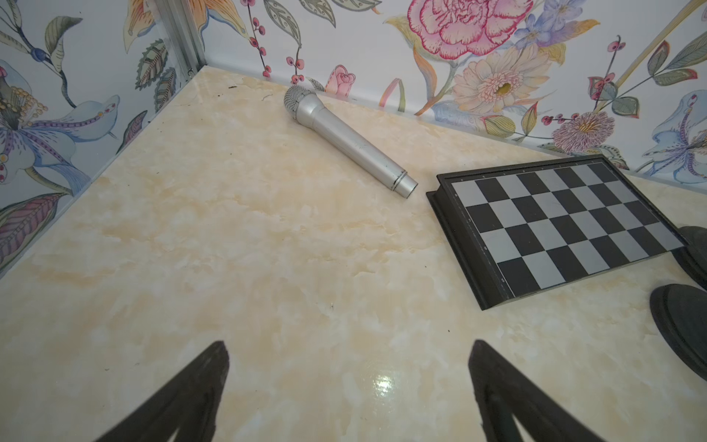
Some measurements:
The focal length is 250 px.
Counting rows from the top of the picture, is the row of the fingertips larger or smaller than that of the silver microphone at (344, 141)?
larger
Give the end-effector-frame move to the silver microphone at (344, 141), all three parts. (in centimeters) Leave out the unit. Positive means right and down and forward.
-0.7, -2.0, 27.8
